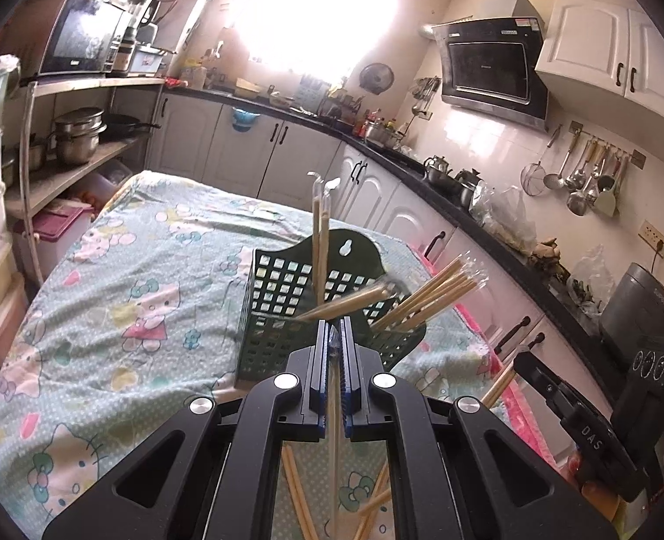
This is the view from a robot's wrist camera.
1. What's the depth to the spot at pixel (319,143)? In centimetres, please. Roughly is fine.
167
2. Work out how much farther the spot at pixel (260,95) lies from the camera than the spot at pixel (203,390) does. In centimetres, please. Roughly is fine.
149
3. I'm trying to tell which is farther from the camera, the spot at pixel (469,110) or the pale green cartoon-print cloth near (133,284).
spot at pixel (469,110)
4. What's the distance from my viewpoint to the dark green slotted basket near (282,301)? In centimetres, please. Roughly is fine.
29
